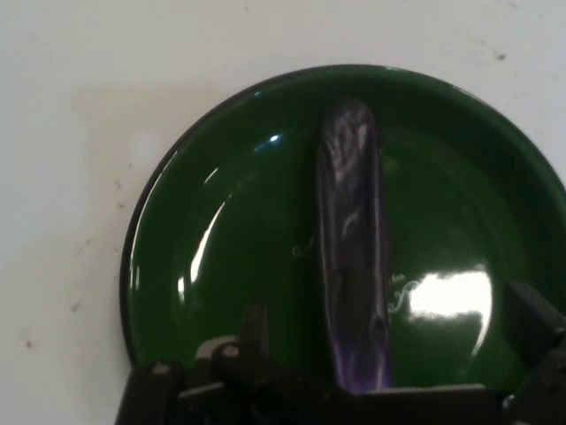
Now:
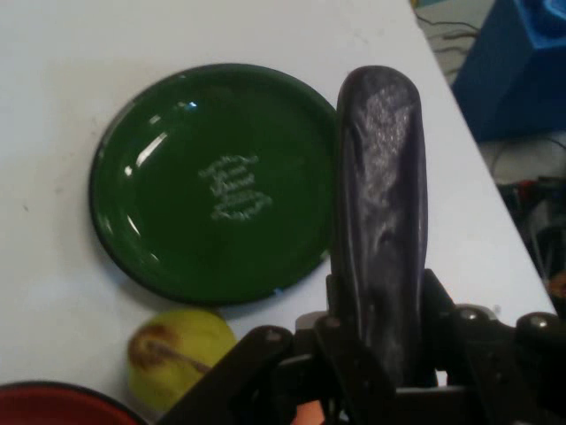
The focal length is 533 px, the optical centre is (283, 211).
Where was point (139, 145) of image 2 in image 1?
[195, 218]
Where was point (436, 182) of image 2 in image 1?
out of view
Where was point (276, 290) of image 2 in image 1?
out of view
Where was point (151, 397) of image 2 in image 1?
out of view
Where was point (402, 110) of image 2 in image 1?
moved
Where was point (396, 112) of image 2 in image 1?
moved
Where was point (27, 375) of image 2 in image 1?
out of view
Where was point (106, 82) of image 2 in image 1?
[130, 124]
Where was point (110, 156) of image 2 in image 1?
[148, 246]
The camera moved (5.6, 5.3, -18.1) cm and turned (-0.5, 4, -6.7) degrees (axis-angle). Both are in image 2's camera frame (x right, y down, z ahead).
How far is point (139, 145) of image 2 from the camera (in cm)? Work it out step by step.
In image 1: (195, 218)
Lens distortion: small
With the camera's turn undone = (195, 218) rotated by (0.5, -4, 6.7) degrees = (156, 201)
Shift in y = 201 - 145 = 56 px
Pixels from centre = 201 - 211 = -10 px
Depth = (focal length * move down - pixels from centre * move ahead) / shift = (533 * 5.3 - (-10) * (-18.1)) / 56 = (2824.9 - 181) / 56 = 2643.9 / 56 = 47.2 cm
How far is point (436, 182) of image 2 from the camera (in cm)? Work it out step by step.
In image 1: out of view, so can't triangulate
Depth ≈ 48.2 cm
